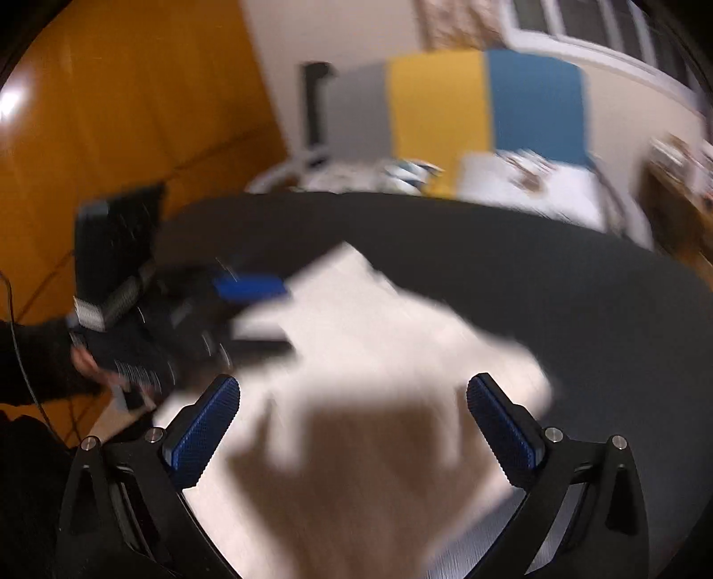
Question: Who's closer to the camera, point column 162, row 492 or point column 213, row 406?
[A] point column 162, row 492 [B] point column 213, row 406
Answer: [A] point column 162, row 492

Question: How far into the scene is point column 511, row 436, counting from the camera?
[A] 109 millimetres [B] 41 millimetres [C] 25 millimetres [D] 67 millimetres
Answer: [D] 67 millimetres

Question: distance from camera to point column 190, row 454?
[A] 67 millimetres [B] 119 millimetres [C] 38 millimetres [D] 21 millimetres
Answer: [A] 67 millimetres

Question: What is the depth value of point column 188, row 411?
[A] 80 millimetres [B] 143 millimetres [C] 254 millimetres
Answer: [A] 80 millimetres

